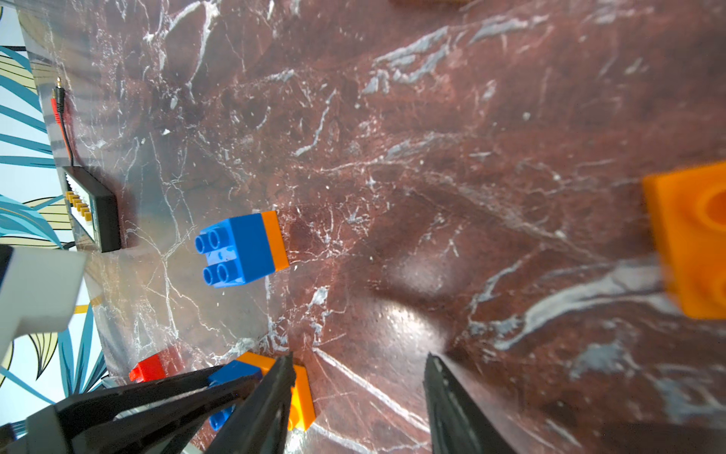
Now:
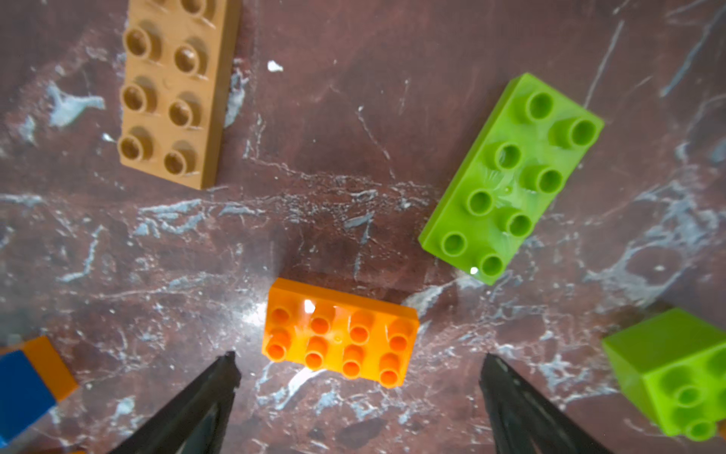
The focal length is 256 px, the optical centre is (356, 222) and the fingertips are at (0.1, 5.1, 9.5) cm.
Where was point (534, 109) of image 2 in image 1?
out of view
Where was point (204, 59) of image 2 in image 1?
out of view
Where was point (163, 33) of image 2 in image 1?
out of view
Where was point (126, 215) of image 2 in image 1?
[360, 71]
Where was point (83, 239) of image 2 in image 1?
[317, 108]
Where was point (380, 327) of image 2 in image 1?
out of view
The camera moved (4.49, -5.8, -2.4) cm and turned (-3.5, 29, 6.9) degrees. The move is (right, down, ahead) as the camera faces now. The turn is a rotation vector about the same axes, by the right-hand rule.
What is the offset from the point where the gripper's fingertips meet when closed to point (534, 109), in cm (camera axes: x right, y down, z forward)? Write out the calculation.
Same point in image 1: out of view, so can't triangulate
Estimated depth ≈ 8.2 cm
Right of the camera ≈ 5.8 cm
Down from the camera ≈ -3.4 cm
Offset = (right, down, depth) - fingertips = (5.8, -3.4, 8.2) - (0.1, 5.1, 9.5) = (5.7, -8.5, -1.3) cm
Between the fingers? no
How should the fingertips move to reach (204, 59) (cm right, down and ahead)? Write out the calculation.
Same point in image 1: out of view, so can't triangulate
Estimated depth ≈ 8.4 cm
Right of the camera ≈ -5.0 cm
Down from the camera ≈ -5.0 cm
Offset = (right, down, depth) - fingertips = (-5.0, -5.0, 8.4) - (0.1, 5.1, 9.5) = (-5.1, -10.1, -1.1) cm
Between the fingers? no
